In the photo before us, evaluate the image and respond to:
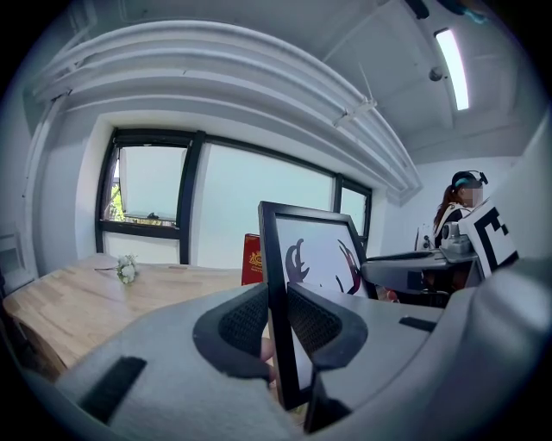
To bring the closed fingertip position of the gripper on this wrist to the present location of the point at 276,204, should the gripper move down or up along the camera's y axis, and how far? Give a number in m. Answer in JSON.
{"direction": "up", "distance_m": 0.069}

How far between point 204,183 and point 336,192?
5.072 feet

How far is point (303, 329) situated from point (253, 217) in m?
1.204

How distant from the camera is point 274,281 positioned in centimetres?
10.6

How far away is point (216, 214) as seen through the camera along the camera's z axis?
1115mm

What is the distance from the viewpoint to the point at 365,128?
3.050 ft

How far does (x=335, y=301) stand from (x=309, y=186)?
60.89 inches

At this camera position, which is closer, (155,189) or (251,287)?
(251,287)

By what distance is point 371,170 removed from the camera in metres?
1.535

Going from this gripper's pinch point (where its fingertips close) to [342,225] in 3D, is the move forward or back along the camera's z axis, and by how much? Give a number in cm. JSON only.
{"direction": "forward", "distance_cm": 5.1}

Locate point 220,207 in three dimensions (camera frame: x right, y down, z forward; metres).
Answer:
(-0.502, -0.109, 1.128)

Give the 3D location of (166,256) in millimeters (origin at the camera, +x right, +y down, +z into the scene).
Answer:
(-945, 324, 916)

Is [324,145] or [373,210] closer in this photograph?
[324,145]

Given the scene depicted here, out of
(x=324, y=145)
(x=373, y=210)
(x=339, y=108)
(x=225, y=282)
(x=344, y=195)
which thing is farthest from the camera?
(x=373, y=210)

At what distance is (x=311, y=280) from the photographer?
120mm

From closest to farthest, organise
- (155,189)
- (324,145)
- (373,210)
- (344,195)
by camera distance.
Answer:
(155,189), (324,145), (344,195), (373,210)

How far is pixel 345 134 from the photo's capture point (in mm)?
1090

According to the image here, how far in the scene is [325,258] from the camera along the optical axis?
133 millimetres

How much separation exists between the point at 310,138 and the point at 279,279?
1304 mm

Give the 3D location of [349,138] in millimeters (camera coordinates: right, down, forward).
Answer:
(776, -850, 1124)

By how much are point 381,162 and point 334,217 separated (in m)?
2.013

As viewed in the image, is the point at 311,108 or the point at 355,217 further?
the point at 355,217

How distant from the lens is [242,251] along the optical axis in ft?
4.006

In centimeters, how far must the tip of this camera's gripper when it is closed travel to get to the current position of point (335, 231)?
8.7

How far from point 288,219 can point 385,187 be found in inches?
98.56

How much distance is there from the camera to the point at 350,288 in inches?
5.13

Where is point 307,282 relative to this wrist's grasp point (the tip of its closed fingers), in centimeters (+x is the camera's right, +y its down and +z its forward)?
(2.3, 0.8, 0.8)
